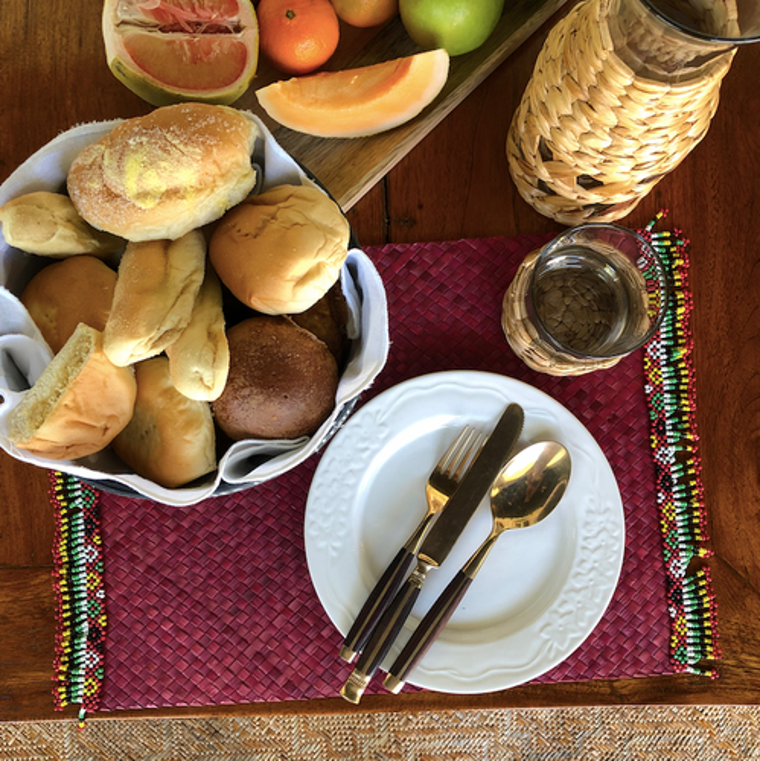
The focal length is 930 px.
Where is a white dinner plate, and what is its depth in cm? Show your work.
Location: (521, 563)
Opposite edges: (338, 433), (591, 630)
Apparent size = √((591 - 338)² + (630 - 433)²) = 321 px
Actual size ≈ 22.4 cm
Depth = focal length × actual size / apparent size = 930 × 22.4 / 321 = 64.9 cm
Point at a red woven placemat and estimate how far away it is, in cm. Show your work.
Location: (252, 547)
Opposite edges: (105, 656), (640, 369)
Apparent size = √((640 - 105)² + (656 - 369)²) = 607 px
Actual size ≈ 43.6 cm
Depth = focal length × actual size / apparent size = 930 × 43.6 / 607 = 66.8 cm
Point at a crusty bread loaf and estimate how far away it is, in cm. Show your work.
Location: (165, 171)
Opposite edges: (73, 203), (258, 133)
Apparent size = √((258 - 73)² + (203 - 133)²) = 198 px
Actual size ≈ 11.4 cm
Depth = focal length × actual size / apparent size = 930 × 11.4 / 198 = 53.5 cm
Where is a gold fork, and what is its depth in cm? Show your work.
Location: (410, 548)
Opposite edges: (346, 658), (474, 429)
Apparent size = √((474 - 346)² + (658 - 429)²) = 262 px
Actual size ≈ 18.3 cm
Depth = focal length × actual size / apparent size = 930 × 18.3 / 262 = 65.0 cm
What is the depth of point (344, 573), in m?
0.641
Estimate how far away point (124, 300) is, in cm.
53.4
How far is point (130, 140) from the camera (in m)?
0.532
